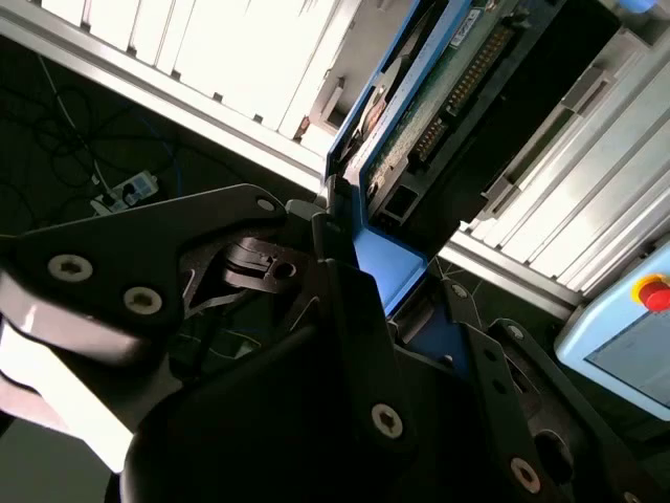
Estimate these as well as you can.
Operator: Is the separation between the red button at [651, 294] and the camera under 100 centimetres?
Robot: yes
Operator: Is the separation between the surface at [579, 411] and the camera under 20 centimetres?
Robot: yes
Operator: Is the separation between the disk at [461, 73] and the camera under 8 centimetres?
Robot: no
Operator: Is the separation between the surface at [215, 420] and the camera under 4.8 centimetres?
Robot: no
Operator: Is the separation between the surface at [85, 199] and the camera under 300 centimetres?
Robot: yes
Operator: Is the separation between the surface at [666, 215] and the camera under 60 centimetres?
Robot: yes
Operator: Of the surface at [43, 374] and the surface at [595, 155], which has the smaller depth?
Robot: the surface at [43, 374]
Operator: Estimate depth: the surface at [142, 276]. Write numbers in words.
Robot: seven centimetres
